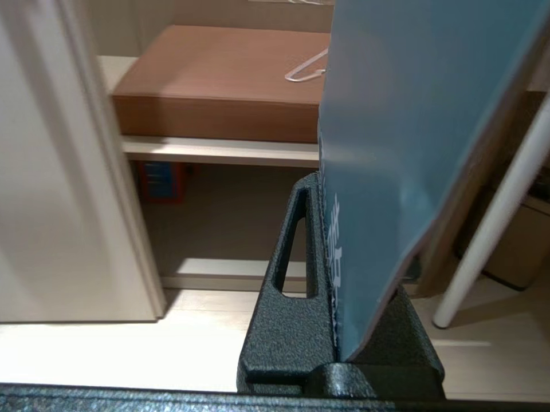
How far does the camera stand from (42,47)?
503 millimetres

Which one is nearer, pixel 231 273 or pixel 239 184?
pixel 231 273

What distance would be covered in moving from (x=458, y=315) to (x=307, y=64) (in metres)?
0.733

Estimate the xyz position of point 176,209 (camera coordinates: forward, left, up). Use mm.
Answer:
(1133, 298, -10)

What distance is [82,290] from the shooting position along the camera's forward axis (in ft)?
2.721

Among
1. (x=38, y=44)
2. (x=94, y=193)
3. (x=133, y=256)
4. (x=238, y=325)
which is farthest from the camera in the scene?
(x=238, y=325)

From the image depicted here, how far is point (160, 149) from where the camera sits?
0.725 m

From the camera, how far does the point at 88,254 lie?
756 millimetres

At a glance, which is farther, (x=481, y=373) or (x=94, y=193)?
(x=481, y=373)

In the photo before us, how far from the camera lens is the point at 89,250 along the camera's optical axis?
749mm

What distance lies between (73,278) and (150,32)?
2.290ft

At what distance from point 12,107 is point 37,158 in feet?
0.289

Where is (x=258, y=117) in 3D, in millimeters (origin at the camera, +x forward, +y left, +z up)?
(722, 32, 173)

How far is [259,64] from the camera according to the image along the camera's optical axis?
0.814 metres

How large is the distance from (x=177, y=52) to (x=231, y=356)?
71.0cm

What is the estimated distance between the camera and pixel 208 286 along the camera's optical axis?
99.1 cm

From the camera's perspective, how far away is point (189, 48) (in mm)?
874

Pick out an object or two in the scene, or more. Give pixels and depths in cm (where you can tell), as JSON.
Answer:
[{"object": "wire hanger", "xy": [308, 69]}, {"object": "sign", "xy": [411, 143]}, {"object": "white desk leg", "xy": [502, 212], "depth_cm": 66.8}, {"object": "brown cushion", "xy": [216, 75], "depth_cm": 76.5}]
